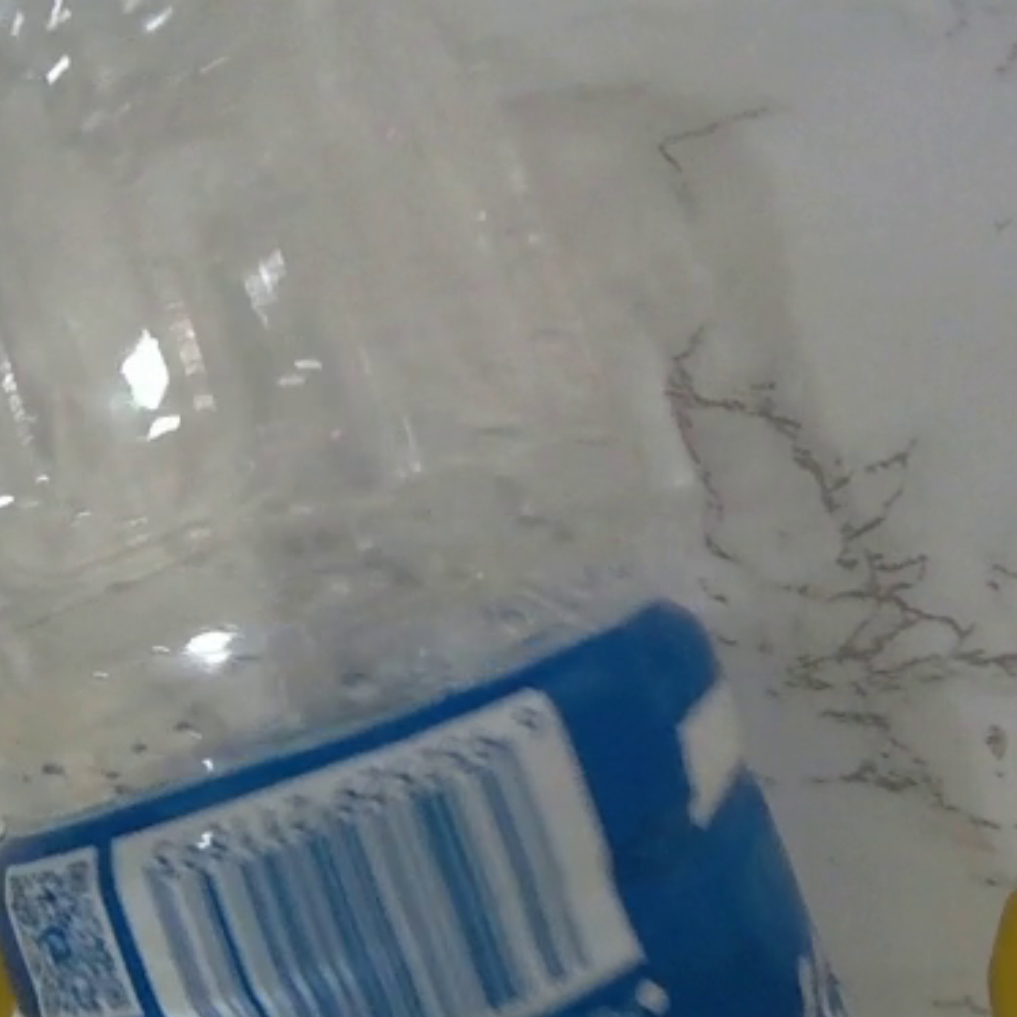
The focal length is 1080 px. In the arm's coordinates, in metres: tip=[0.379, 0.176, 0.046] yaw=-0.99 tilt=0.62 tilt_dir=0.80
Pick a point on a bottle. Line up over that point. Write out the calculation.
Bottle: pixel (391, 862)
Spot straight below the gripper: (502, 938)
Error right in the image ≈ -0.003 m
Error up in the image ≈ 0.010 m
Image right, in the arm's axes = (cos(yaw), sin(yaw)) = (cos(-0.99), sin(-0.99)) = (0.549, -0.836)
Image up, in the arm's axes = (-sin(yaw), cos(yaw)) = (0.836, 0.549)
Move = error right × image right + error up × image up = -0.003 × (0.549, -0.836) + 0.010 × (0.836, 0.549) = (0.007, 0.008) m
Target = tip + move = (0.379, 0.176) + (0.007, 0.008) = (0.386, 0.184) m
Length of the move = √(0.007² + 0.008²) = 0.011 m
Lined up before moving (within 0.02 m)? 0.011 < 0.02, so yes
